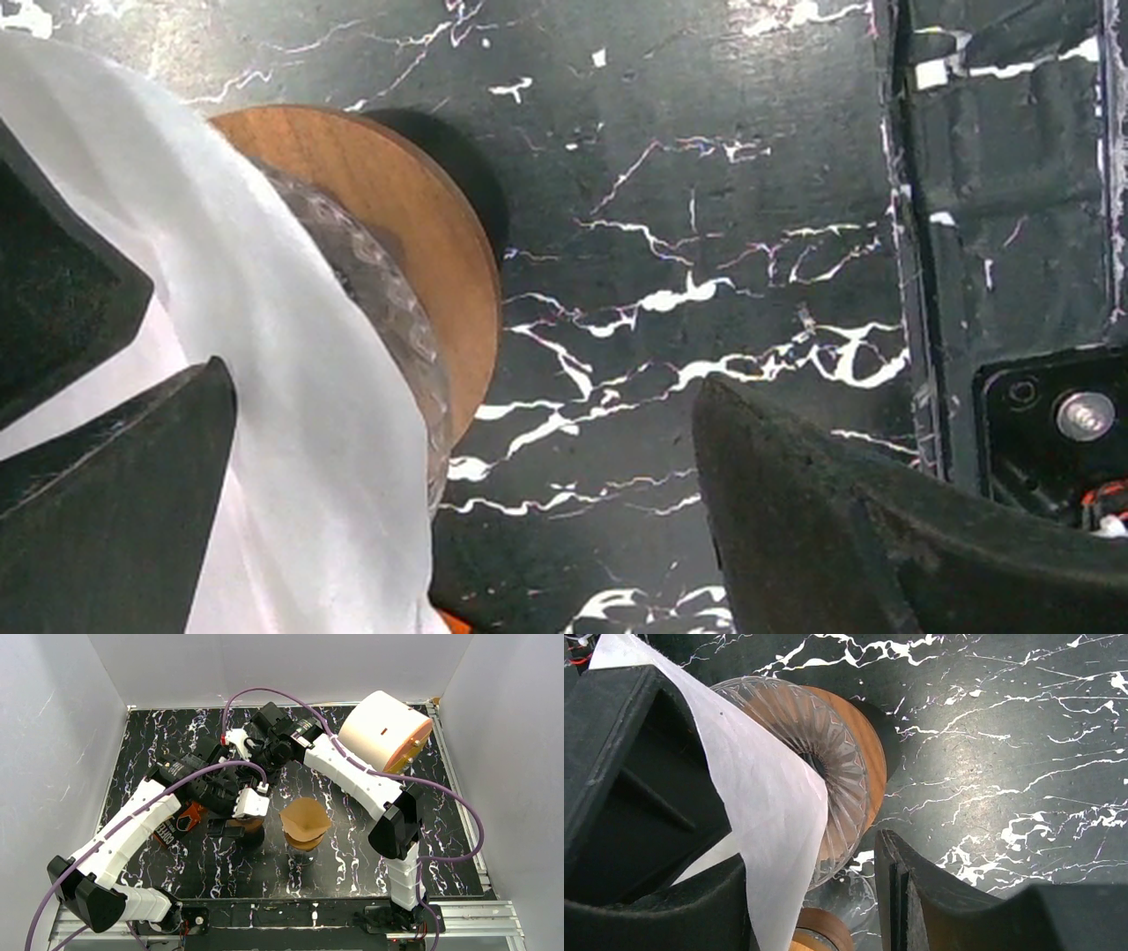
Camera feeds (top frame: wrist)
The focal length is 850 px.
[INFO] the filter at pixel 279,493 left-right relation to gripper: Left
